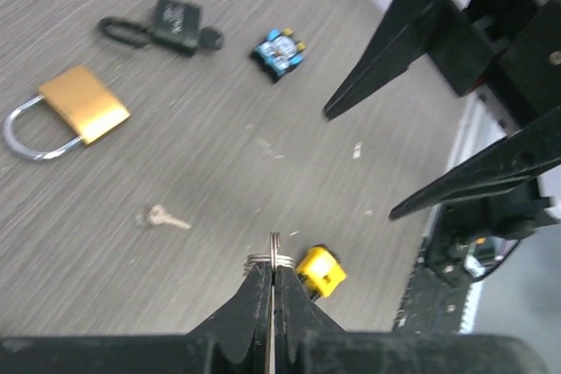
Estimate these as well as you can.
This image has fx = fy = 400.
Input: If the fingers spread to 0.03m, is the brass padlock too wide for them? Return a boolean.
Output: True
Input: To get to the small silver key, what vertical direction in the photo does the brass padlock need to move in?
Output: Down.
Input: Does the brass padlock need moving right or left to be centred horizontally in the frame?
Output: Right.
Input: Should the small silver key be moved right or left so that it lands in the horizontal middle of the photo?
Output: Right.
